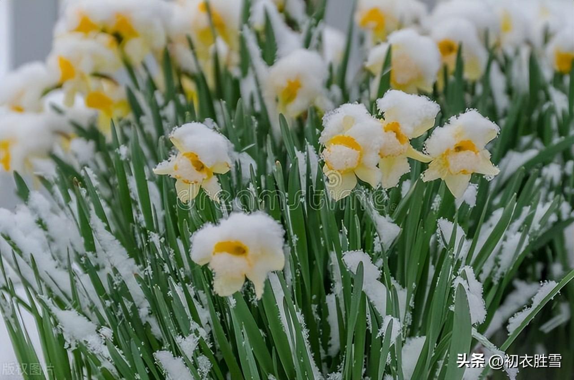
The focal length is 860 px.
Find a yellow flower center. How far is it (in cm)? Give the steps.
Location: (343, 161)
Edges: (334, 170), (352, 137)
Size in the image = √((352 - 334)² + (170 - 137)²) = 38 px
Real size ≈ 2.2 cm
Distance = focal length · real size / size in the image = 860 · 2.2 / 38 = 49.8 cm
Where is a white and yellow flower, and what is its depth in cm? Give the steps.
Location: (402, 132)
Edges: (389, 187), (411, 95)
Size in the image = √((411 - 389)² + (187 - 95)²) = 95 px
Real size ≈ 5.7 cm
Distance = focal length · real size / size in the image = 860 · 5.7 / 95 = 51.6 cm
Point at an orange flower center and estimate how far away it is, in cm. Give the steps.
Location: (231, 248)
Edges: (213, 247), (248, 249)
Size in the image = √((248 - 213)² + (249 - 247)²) = 35 px
Real size ≈ 2.0 cm
Distance = focal length · real size / size in the image = 860 · 2.0 / 35 = 49.1 cm
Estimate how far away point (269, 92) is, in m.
0.759
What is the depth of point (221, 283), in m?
0.491
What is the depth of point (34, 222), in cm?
66.6
